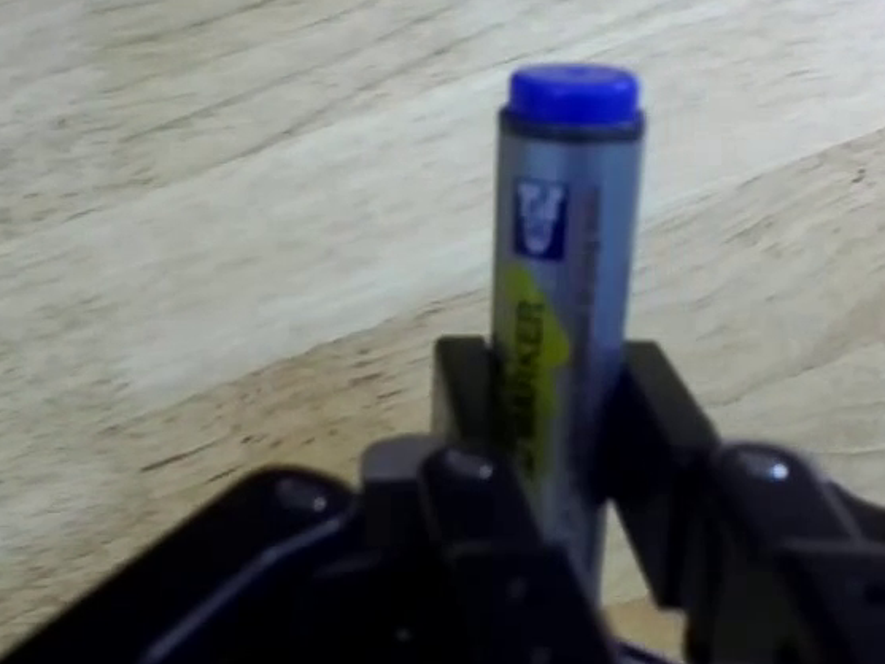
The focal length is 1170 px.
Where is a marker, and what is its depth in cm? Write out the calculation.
Position in the image: (569, 146)
Endpoints: (493, 320), (623, 330)
Apparent span = √((623 − 493)² + (330 − 320)²) = 130 px
Physical span ≈ 1.7 cm
Distance from the camera = focal length × physical span / apparent span = 1170 × 1.7 / 130 = 15.3 cm
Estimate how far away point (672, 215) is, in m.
0.302
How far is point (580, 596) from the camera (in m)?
0.098
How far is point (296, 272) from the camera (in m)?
0.290
